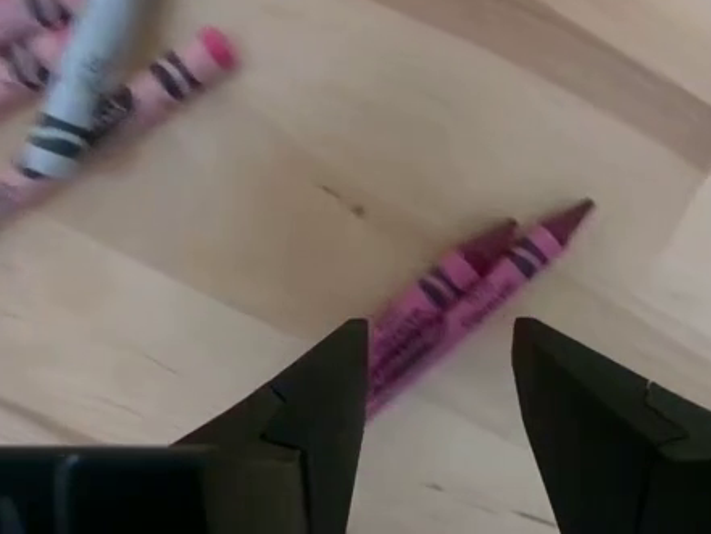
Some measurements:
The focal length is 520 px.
If you push the pink crayon at pixel column 29, row 8 sideways from its right side, as seen from the camera, does it move toward the gripper or away from the gripper?
away from the gripper
In this frame rotated by 180 degrees, is the pink crayon at pixel column 29, row 8 to the right or left of the magenta crayon at pixel column 540, row 244?
right
If you stood facing the lens, would the pinkish-red crayon at pixel column 429, row 297 be on your right compared to the magenta crayon at pixel column 540, row 244?
yes
In pixel coordinates with the origin at the top-left and y increasing downward, which has the larger y value: the magenta crayon at pixel column 540, row 244 or the pink crayon at pixel column 29, row 8?
the magenta crayon
Turn the image upside down: which of the pinkish-red crayon at pixel column 429, row 297 or the pink crayon at pixel column 29, row 8 would now appear lower?
the pink crayon
